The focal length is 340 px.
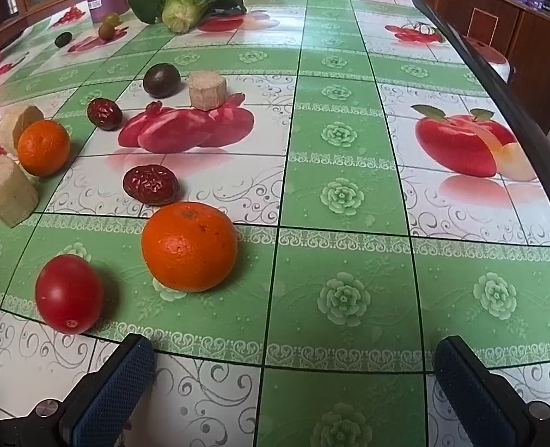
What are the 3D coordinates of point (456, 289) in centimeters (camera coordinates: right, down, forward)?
(7.5, 2.6, 12.1)

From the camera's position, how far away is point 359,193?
6.12 inches

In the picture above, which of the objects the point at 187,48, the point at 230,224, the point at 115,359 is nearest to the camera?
the point at 115,359

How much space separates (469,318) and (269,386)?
0.267 ft

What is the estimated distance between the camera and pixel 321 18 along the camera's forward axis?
322 mm

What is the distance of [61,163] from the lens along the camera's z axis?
6.78 inches

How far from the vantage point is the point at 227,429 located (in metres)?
0.094

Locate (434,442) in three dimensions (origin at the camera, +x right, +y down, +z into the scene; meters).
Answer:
(0.053, 0.073, 0.085)

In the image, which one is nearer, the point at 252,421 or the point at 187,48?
the point at 252,421

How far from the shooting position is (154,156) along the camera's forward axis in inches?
7.04

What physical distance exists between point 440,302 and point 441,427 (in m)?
0.050

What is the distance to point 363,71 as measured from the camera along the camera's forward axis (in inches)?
9.28

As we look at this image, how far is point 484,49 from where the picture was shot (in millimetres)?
865

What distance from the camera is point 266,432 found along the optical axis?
0.304 feet

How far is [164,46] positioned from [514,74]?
4.191ft

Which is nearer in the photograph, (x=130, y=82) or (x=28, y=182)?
(x=28, y=182)

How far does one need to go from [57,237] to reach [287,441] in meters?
0.143
